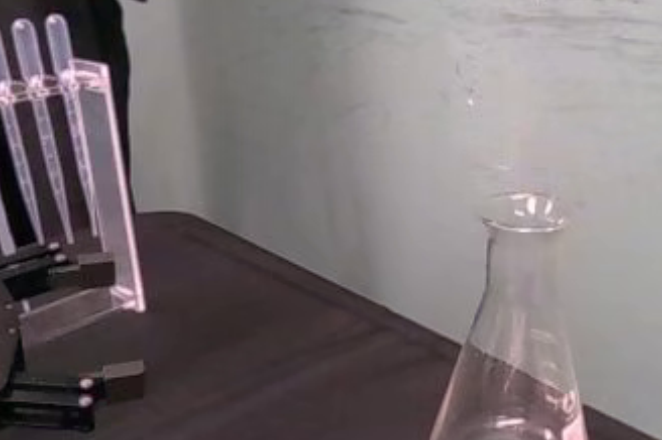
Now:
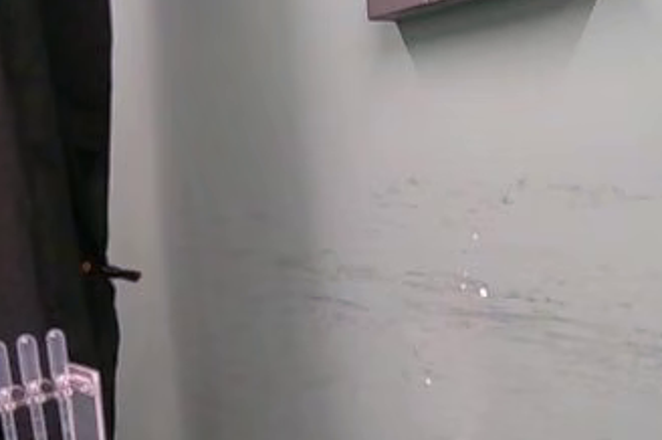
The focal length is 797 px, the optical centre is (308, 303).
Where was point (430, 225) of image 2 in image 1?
out of view
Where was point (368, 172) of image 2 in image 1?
out of view
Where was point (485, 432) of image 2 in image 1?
[530, 156]
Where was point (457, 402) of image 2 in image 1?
[501, 124]
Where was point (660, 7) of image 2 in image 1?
out of view
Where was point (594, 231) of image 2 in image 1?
out of view
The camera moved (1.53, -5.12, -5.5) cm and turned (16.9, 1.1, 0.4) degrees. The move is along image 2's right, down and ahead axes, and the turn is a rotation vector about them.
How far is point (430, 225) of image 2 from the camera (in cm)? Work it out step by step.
Match in image 1: out of view, so can't triangulate
Depth by eye ≈ 87.3 cm
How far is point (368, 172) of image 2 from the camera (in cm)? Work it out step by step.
Match in image 1: out of view, so can't triangulate
Depth by eye ≈ 93.8 cm
